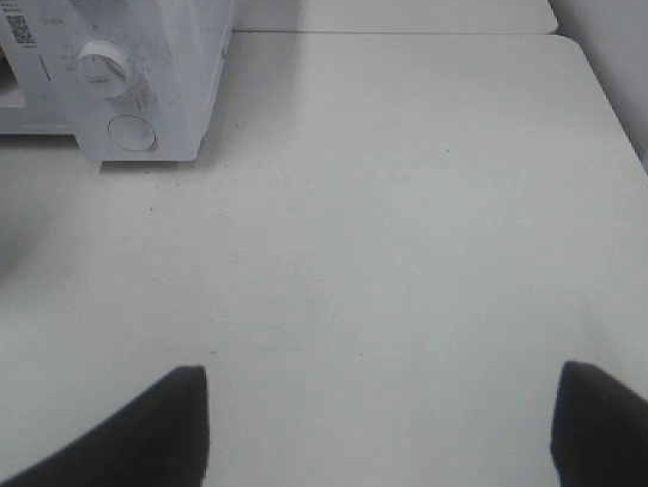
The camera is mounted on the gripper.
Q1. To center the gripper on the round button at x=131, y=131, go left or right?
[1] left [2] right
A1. [1] left

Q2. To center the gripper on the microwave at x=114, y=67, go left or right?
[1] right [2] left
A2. [2] left

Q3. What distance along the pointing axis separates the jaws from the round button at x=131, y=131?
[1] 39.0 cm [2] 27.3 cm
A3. [1] 39.0 cm

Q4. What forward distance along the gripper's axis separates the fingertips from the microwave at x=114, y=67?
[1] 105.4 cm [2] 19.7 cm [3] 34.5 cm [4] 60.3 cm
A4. [3] 34.5 cm

